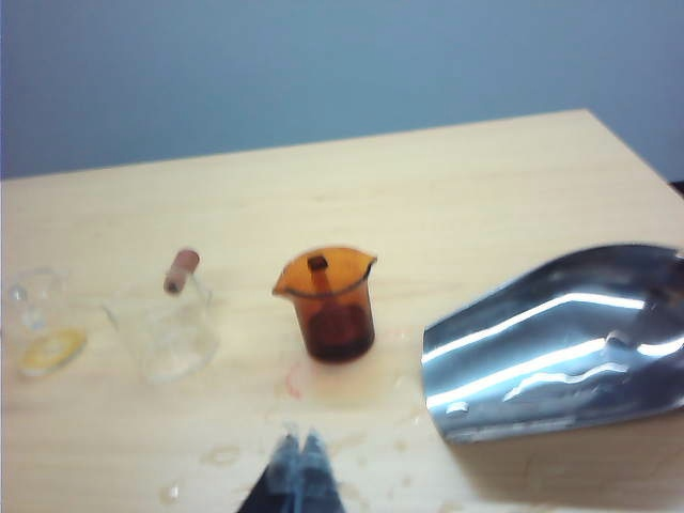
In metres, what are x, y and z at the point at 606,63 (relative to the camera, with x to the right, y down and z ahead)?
(0.334, -0.247, 0.631)

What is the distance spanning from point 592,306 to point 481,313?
0.065 m

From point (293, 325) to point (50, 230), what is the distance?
1.303 feet

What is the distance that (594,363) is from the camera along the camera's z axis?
0.908 feet

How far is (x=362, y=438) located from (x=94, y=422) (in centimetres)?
17.7

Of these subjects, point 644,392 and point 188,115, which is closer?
point 644,392

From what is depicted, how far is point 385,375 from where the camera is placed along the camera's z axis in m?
0.311

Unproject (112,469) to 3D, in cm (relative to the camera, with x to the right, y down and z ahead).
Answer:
(-13.6, 12.4, 28.1)

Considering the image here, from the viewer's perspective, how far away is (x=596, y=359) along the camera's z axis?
278 millimetres

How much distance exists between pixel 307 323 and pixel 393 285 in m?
0.103

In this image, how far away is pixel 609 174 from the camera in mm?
495

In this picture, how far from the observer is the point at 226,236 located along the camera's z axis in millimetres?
507

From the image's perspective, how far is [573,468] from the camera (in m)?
0.240

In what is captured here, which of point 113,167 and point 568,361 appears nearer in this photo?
point 568,361

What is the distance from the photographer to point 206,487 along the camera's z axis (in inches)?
10.31

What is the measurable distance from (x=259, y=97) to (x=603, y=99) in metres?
0.469

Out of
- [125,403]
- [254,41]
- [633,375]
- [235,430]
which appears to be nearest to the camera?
[633,375]

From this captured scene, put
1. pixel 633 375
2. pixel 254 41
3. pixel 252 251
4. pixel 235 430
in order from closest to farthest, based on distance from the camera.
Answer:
pixel 633 375, pixel 235 430, pixel 252 251, pixel 254 41

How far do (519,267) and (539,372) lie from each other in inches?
4.81

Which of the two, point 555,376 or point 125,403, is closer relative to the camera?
point 555,376

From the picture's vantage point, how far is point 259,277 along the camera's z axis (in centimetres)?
43.1

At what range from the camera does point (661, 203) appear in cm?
43.5

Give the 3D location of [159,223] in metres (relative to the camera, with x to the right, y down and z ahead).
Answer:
(-0.217, -0.036, 0.561)
